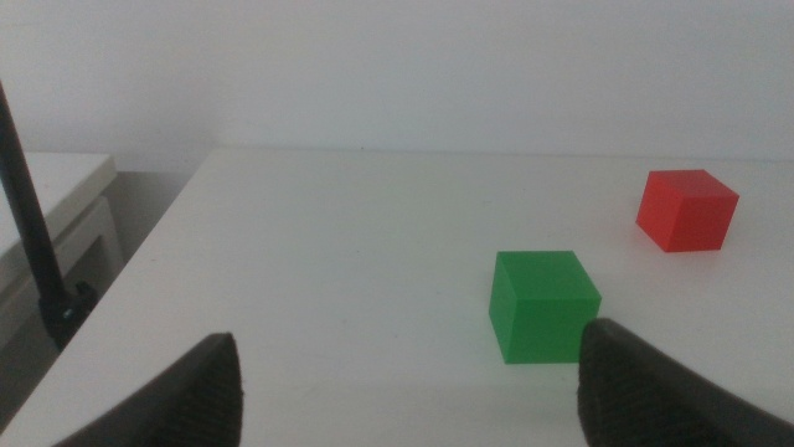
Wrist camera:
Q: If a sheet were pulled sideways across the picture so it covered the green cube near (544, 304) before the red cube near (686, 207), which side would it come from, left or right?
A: left
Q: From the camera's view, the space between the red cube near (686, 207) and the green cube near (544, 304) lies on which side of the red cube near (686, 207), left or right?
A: left
